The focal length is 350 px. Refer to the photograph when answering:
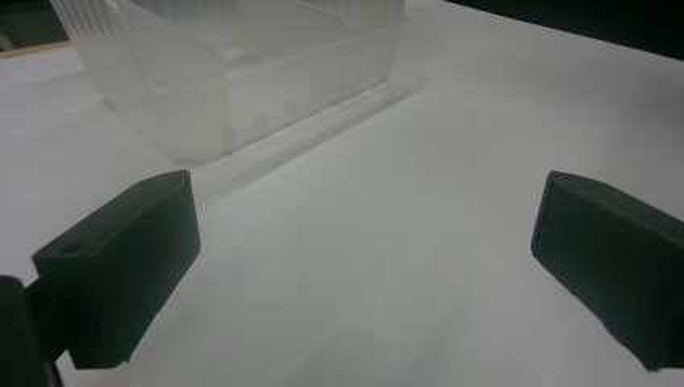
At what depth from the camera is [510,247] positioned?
0.182 meters

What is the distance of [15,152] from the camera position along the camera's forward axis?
211 millimetres

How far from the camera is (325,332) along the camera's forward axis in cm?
13.8

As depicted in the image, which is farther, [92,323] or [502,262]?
[502,262]

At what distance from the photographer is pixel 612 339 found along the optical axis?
147 mm

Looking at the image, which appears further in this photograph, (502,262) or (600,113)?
(600,113)

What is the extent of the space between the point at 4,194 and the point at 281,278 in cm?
15.7

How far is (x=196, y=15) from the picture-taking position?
29.5 centimetres

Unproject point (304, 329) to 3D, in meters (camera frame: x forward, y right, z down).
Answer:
(0.138, -0.015, 0.054)

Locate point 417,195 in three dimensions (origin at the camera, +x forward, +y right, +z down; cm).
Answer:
(20.7, 4.4, 0.1)

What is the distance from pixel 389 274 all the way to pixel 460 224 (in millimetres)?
56

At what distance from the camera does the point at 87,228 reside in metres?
0.065

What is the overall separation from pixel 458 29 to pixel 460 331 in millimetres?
462

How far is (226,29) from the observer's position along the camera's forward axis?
1.064 ft

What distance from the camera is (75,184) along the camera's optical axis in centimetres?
19.1

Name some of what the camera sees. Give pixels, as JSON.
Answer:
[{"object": "container", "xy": [234, 73]}]

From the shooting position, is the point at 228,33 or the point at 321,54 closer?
the point at 321,54

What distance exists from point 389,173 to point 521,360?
0.123 meters
